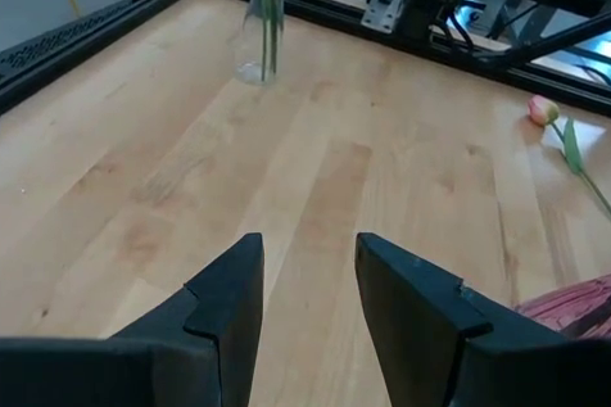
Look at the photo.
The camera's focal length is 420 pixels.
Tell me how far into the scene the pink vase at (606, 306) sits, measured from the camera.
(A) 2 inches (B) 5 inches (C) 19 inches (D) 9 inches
D
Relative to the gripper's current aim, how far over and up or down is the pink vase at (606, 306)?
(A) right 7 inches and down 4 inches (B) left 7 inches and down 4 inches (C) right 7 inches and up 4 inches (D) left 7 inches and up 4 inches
A
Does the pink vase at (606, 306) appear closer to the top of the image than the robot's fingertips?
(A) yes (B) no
B
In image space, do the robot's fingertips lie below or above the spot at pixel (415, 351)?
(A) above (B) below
A
